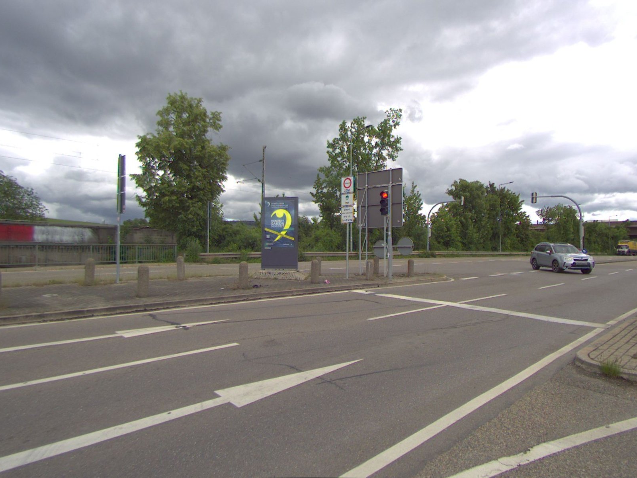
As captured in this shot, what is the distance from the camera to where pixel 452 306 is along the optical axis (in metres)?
9.15

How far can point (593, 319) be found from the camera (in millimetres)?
7860

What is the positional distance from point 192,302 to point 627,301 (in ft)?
37.3

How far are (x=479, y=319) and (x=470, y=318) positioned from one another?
16 cm

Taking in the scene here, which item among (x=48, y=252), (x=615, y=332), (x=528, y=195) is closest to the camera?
(x=615, y=332)

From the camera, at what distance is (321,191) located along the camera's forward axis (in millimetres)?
35430

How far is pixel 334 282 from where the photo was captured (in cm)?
1235

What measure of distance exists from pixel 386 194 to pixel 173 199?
1559cm

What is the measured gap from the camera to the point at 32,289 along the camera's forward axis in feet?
31.5

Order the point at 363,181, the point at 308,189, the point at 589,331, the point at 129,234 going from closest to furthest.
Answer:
the point at 589,331 < the point at 363,181 < the point at 129,234 < the point at 308,189

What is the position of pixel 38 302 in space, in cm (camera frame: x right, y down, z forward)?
(-566, 124, 783)

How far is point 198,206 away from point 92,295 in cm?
1676

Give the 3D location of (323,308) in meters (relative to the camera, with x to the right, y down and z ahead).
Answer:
(0.10, 1.47, 8.61)

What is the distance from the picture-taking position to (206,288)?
10.4m

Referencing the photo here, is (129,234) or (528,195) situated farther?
(528,195)

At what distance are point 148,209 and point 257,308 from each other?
60.8 feet

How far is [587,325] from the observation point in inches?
285

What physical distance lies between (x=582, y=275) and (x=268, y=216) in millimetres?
15280

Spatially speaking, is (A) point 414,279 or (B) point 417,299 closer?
(B) point 417,299

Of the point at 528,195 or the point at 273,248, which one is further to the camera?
the point at 528,195

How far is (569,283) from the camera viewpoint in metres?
15.1

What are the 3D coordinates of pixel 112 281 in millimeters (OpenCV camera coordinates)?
(-6059, 1189, 11440)

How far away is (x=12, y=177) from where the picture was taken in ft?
147
